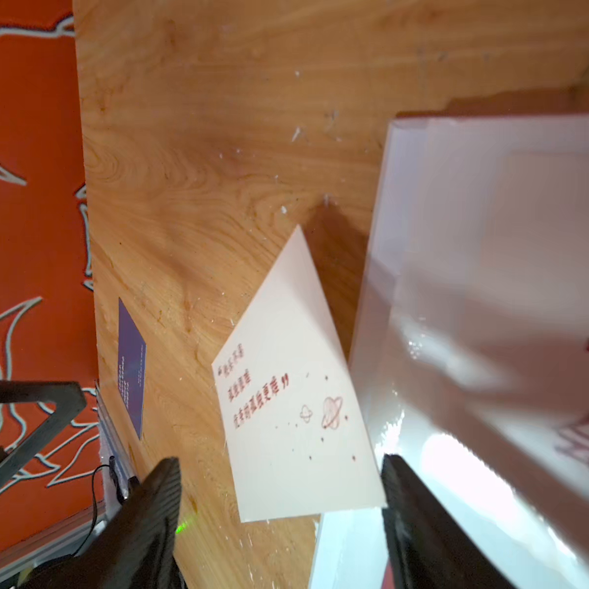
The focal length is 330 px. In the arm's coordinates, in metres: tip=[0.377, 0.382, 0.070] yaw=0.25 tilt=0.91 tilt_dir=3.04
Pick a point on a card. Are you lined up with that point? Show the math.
Card: at (303, 465)
Going straight down, the gripper lands at: (343, 442)
Offset right in the image ≈ -0.021 m
Offset up in the image ≈ -0.021 m
Image right, in the arm's axes = (cos(yaw), sin(yaw)) = (cos(0.25), sin(0.25)) = (0.969, 0.247)
Image up, in the arm's axes = (-sin(yaw), cos(yaw)) = (-0.247, 0.969)
Move = offset right × image right + offset up × image up = -0.021 × (0.969, 0.247) + (-0.021) × (-0.247, 0.969) = (-0.015, -0.026) m
Goal = tip + move = (0.377, 0.382) + (-0.015, -0.026) = (0.362, 0.356) m
Distance to move = √((-0.015)² + (-0.026)²) = 0.030 m
Lined up (within 0.02 m)? 0.030 ≥ 0.02, so no
